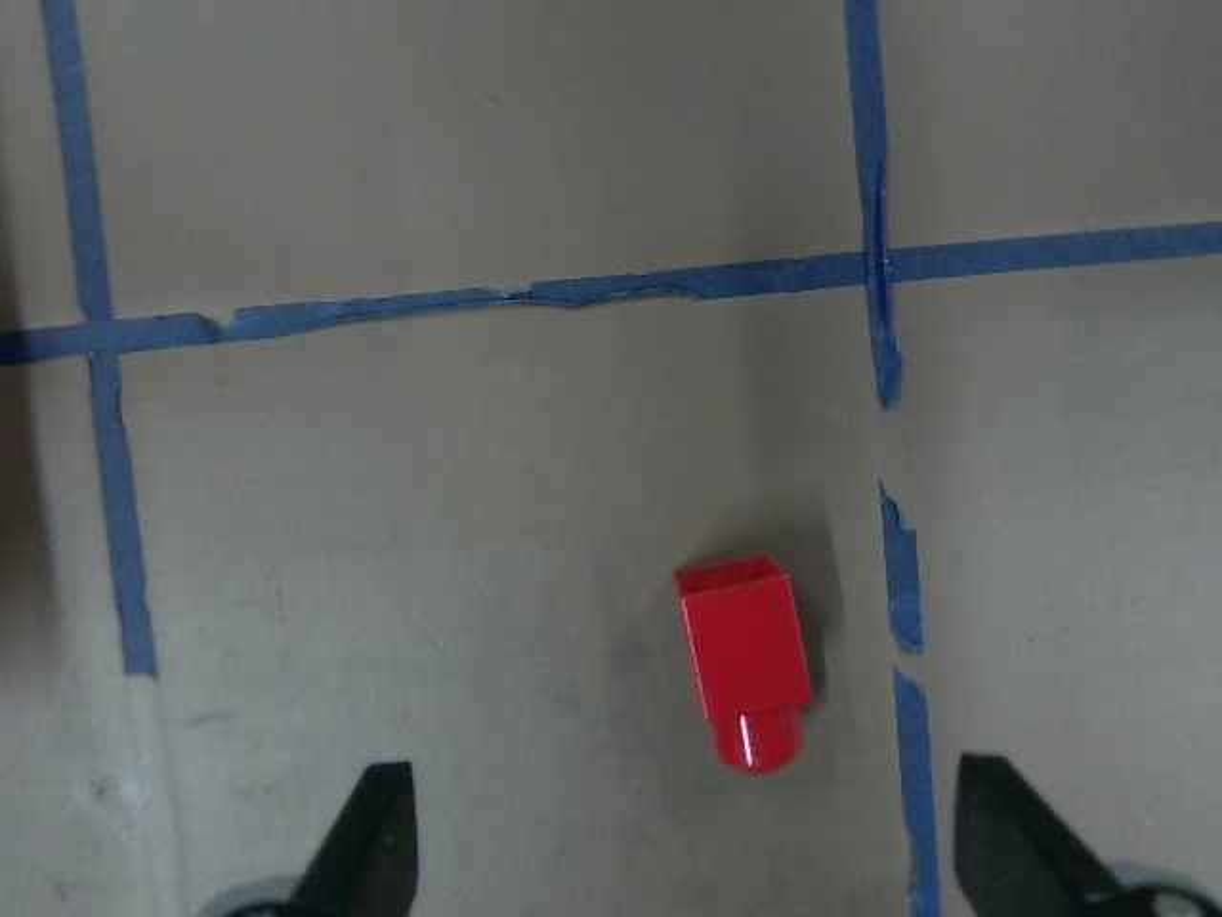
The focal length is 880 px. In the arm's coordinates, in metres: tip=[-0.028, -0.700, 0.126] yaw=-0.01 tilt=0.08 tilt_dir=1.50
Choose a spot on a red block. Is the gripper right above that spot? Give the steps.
Red block: pixel (739, 616)
Going straight down, the gripper lands at: (654, 641)
Error right in the picture ≈ 0.023 m
Error up in the picture ≈ 0.013 m
Picture right, in the arm's axes = (cos(yaw), sin(yaw)) = (cos(-0.01), sin(-0.01)) = (1.000, -0.010)
Picture up, in the arm's axes = (-sin(yaw), cos(yaw)) = (0.010, 1.000)
Move = error right * picture right + error up * picture up = 0.023 * (1.000, -0.010) + 0.013 * (0.010, 1.000) = (0.023, 0.013) m
Target = tip + move = (-0.028, -0.700) + (0.023, 0.013) = (-0.005, -0.687) m
Length of the move = sqrt(0.023^2 + 0.013^2) = 0.026 m
Lined up (within 0.02 m)? 0.026 >= 0.02, so no
